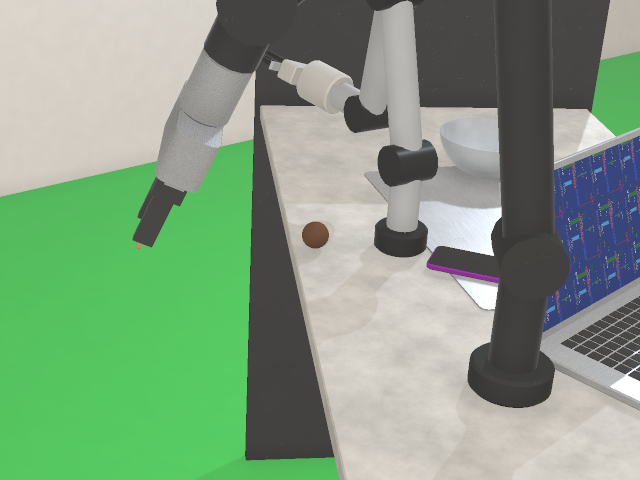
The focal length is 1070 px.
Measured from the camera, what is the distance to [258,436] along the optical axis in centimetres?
251.0

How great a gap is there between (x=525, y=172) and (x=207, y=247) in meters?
2.51

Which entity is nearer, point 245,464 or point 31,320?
point 245,464

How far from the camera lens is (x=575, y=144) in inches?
80.52

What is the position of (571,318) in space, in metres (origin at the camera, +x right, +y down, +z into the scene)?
(0.326, 0.102, 1.385)

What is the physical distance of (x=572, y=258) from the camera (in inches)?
54.43

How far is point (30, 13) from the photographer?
3.66m

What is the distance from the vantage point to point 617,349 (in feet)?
4.37

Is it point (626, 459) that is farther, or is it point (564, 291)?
point (564, 291)

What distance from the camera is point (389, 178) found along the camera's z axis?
1526mm

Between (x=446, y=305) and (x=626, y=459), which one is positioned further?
(x=446, y=305)

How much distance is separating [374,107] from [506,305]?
1.858 feet

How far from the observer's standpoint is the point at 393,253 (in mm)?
1557

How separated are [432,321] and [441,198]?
41.1 cm

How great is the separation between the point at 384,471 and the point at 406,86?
1.961 feet

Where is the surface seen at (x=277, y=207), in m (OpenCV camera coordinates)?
(-0.090, -0.069, 2.261)

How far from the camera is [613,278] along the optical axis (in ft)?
4.76
